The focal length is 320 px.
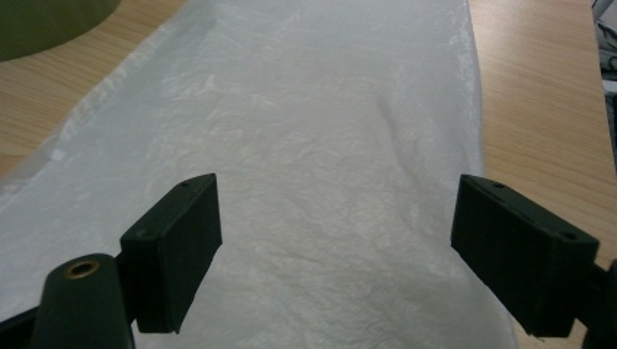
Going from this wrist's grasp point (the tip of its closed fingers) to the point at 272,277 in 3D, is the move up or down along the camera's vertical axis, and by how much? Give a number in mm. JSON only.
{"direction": "down", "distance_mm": 34}

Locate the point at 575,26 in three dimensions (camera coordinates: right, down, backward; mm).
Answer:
(214, -118, -252)

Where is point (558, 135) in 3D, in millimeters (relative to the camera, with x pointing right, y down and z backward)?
(142, -22, -178)

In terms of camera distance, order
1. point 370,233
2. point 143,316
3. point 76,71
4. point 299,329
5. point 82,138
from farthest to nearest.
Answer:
point 76,71
point 82,138
point 370,233
point 299,329
point 143,316

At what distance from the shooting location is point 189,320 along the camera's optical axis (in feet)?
0.374

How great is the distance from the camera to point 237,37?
0.730 feet

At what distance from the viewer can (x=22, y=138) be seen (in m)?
0.161

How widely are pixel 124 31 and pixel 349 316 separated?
0.781ft

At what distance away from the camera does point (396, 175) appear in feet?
0.513

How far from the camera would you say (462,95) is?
0.639 feet

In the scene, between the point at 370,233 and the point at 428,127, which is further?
the point at 428,127

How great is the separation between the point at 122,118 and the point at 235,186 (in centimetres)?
7.9

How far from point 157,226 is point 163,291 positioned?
1.4cm

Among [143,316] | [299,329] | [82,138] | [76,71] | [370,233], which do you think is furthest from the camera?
[76,71]

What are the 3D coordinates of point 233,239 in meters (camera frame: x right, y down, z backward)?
(-0.031, 0.028, -0.134)

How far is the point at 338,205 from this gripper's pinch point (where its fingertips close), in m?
0.034

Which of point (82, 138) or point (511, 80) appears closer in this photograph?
point (82, 138)

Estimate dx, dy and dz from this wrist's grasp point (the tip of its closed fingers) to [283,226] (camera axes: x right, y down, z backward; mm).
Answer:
(-20, 16, -26)

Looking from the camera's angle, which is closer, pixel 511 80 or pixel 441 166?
pixel 441 166

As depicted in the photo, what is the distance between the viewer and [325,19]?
0.795 ft

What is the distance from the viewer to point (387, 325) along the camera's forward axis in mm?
115

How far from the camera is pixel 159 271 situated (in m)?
0.064

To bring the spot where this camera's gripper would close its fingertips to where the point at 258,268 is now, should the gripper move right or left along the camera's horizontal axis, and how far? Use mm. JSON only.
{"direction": "left", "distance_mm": 29}

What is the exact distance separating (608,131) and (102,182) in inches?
10.79

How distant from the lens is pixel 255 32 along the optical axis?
0.746ft

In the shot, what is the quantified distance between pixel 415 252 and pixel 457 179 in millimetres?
48

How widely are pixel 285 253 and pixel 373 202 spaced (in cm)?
4.7
